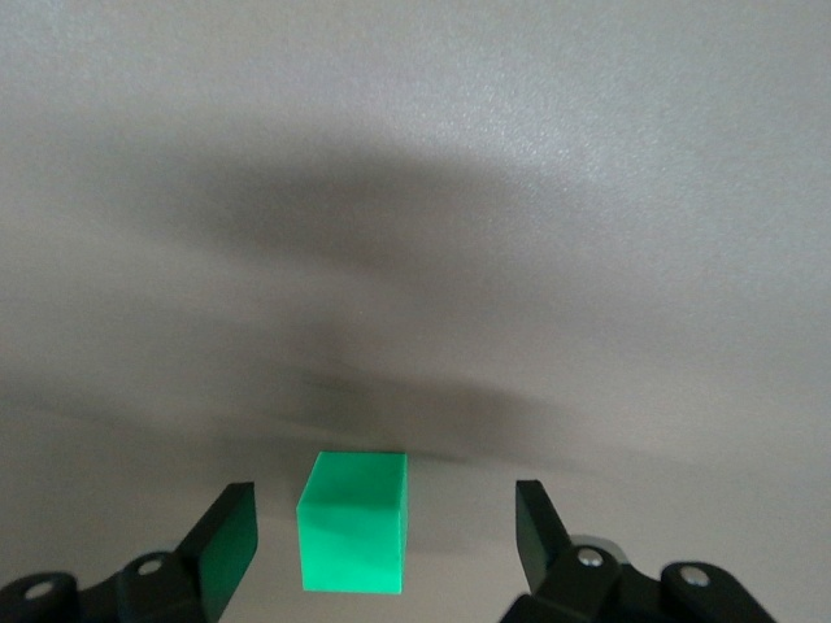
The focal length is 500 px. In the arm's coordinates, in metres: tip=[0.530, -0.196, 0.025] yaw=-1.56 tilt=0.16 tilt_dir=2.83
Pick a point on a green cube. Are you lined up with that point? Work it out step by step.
Green cube: pixel (352, 521)
Going straight down, the gripper lands at: (388, 480)
Error right in the image: about -0.011 m
Error up in the image: about -0.009 m
Image right, in the arm's axes = (cos(yaw), sin(yaw)) = (cos(-1.56), sin(-1.56)) = (0.011, -1.000)
Image up, in the arm's axes = (-sin(yaw), cos(yaw)) = (1.000, 0.011)
Move = error right * image right + error up * image up = -0.011 * (0.011, -1.000) + (-0.009) * (1.000, 0.011) = (-0.009, 0.011) m
Target = tip + move = (0.530, -0.196) + (-0.009, 0.011) = (0.521, -0.185) m
Length of the move = sqrt((-0.009)^2 + 0.011^2) = 0.014 m
Lined up (within 0.02 m)? 0.014 < 0.02, so yes
